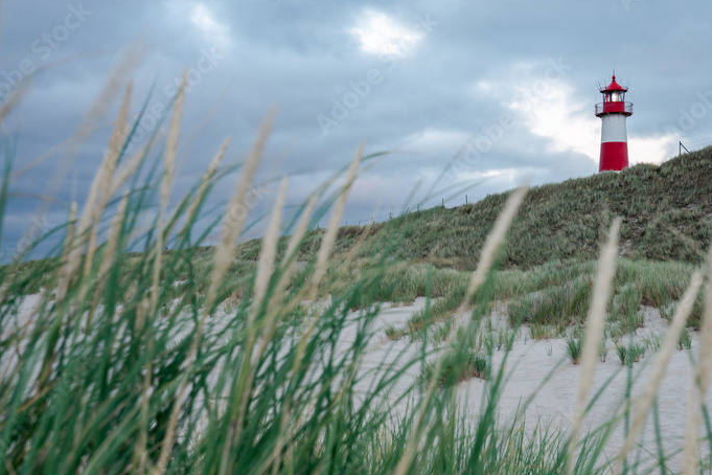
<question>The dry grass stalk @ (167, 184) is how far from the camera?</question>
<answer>34.0 inches.</answer>
